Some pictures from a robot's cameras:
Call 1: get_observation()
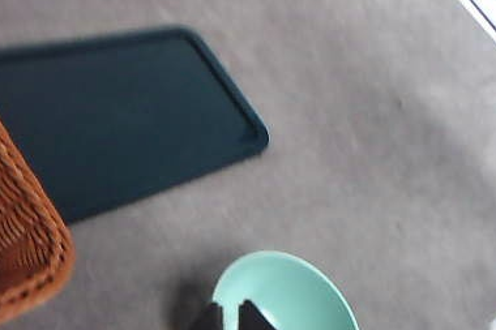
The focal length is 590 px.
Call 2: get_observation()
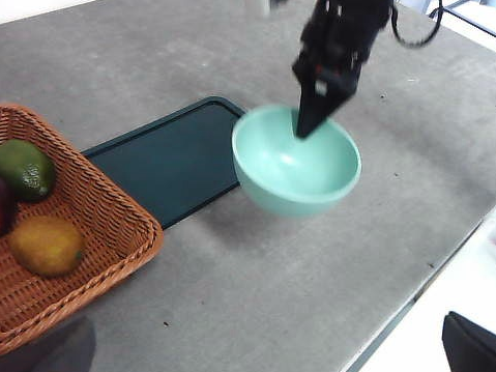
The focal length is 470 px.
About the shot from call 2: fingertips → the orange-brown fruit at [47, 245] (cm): 38.5
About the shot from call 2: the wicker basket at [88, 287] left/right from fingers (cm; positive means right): -16.1
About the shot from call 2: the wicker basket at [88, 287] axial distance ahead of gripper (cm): 26.0
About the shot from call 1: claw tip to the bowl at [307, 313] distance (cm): 34.0
